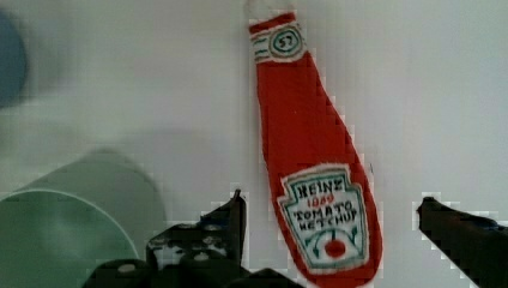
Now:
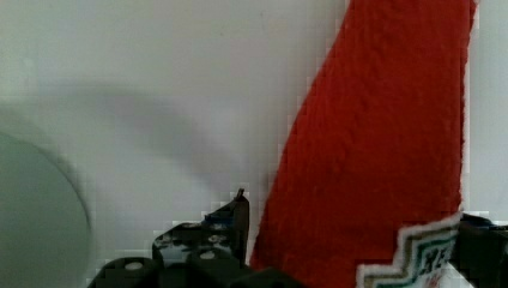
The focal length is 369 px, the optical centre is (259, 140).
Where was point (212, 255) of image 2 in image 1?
on the gripper
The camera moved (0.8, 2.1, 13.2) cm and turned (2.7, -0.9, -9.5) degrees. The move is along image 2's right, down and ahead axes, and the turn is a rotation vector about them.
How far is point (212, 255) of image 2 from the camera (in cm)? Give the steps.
Same point in image 1: it moves with the camera, so can't triangulate
Depth by eye ≈ 10.1 cm
